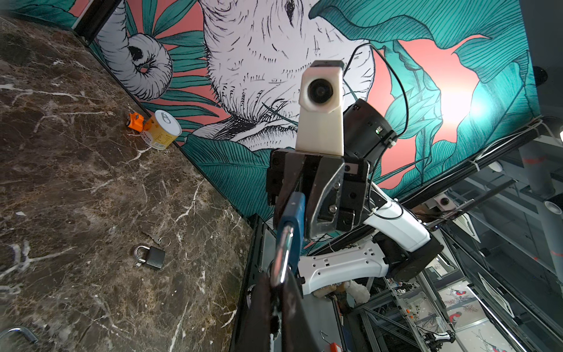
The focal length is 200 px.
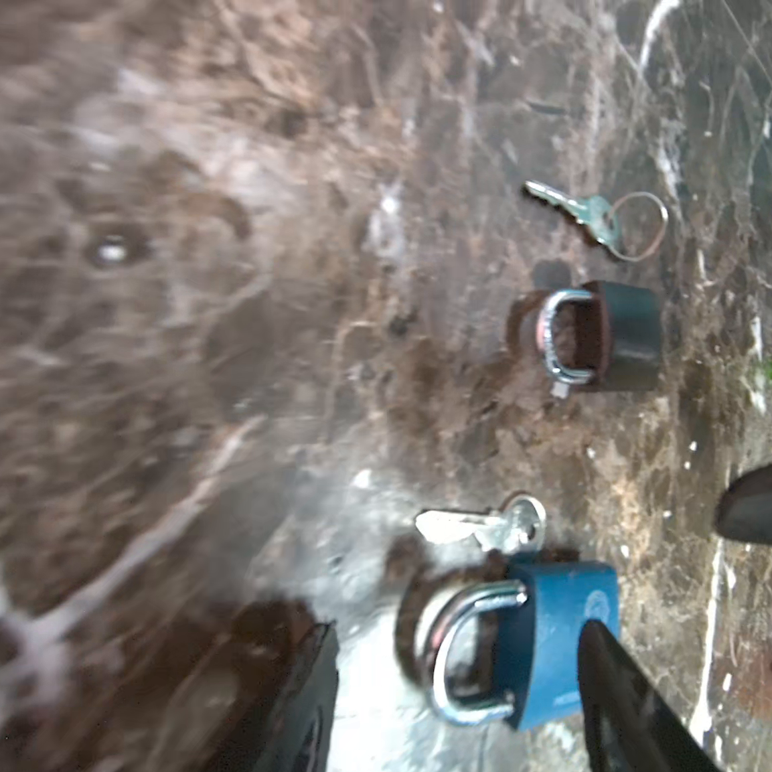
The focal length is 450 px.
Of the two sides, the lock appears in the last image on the right.
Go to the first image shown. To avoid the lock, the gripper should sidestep right.
